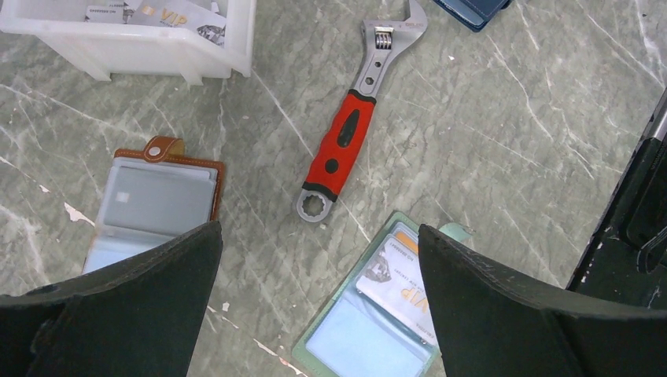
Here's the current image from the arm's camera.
> What distance separates pixel 518,276 from the camera in cm?
It's 8.9 centimetres away.
> Distance from camera to pixel 507,214: does it exceed 50 centimetres? Reply YES or NO.
NO
> Guess how far pixel 343,231 is from the lens. (Unit: cm)
Around 31.8 centimetres.
> How far are pixel 644,237 and pixel 518,276 from each other in cm?
Somewhere around 34.6 centimetres.
